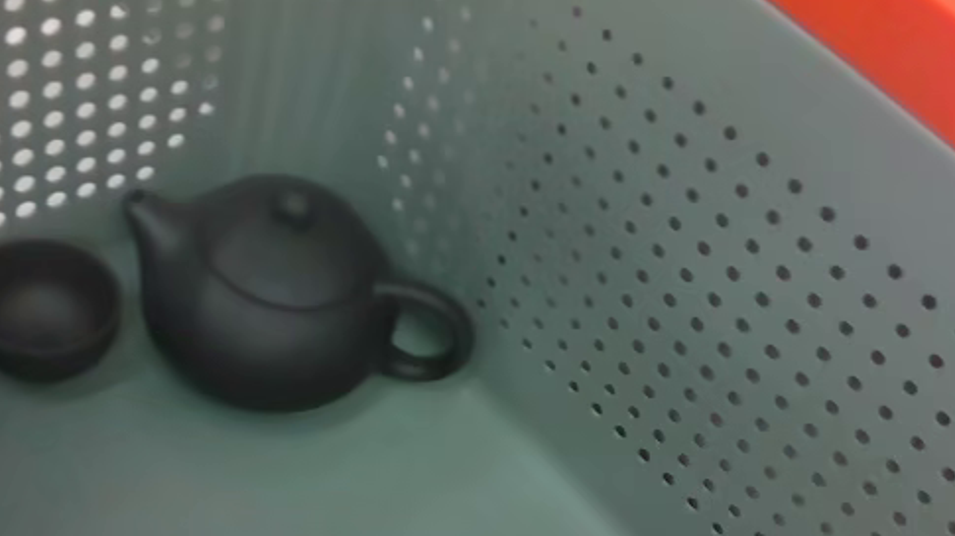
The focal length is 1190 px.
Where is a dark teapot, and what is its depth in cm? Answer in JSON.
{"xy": [274, 296], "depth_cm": 35.4}
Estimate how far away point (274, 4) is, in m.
0.344
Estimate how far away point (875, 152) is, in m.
0.262
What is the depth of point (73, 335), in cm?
37.0
